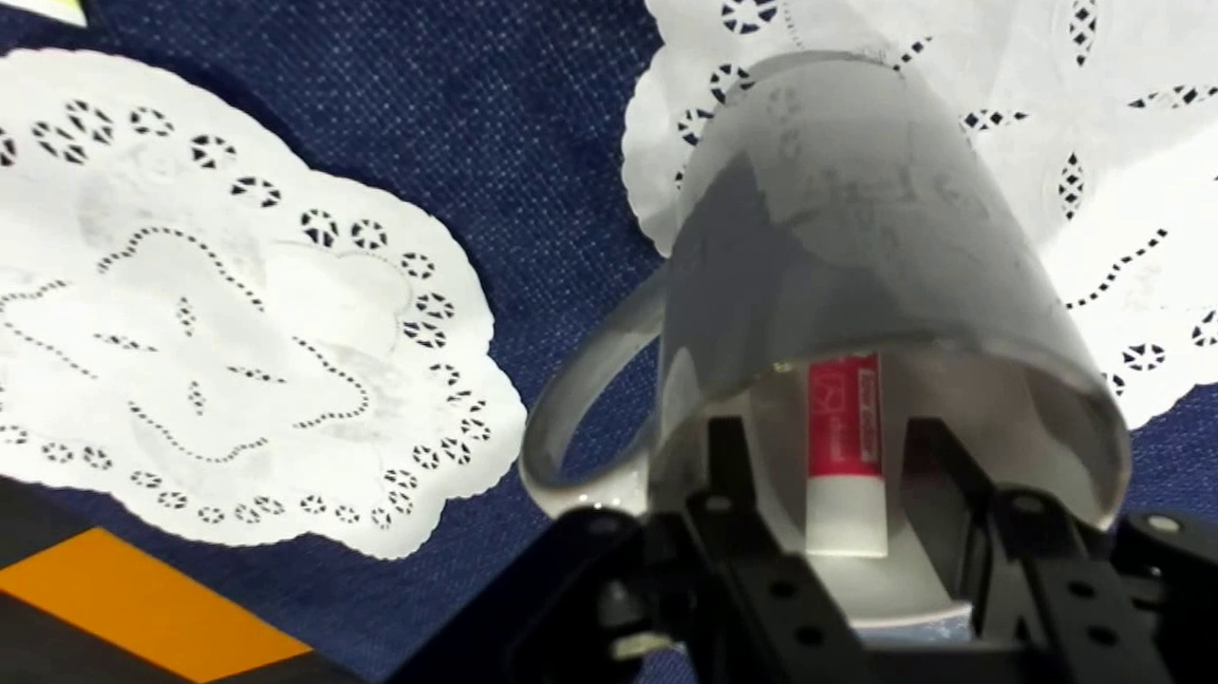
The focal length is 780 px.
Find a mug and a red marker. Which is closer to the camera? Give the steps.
Mug: pixel (851, 251), depth ≈ 12.8 cm
Red marker: pixel (847, 492), depth ≈ 16.1 cm
Compare the depths: 12.8 < 16.1
Closer to the camera: mug
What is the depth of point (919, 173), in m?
0.146
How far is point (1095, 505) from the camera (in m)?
0.143
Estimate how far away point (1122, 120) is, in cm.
20.5
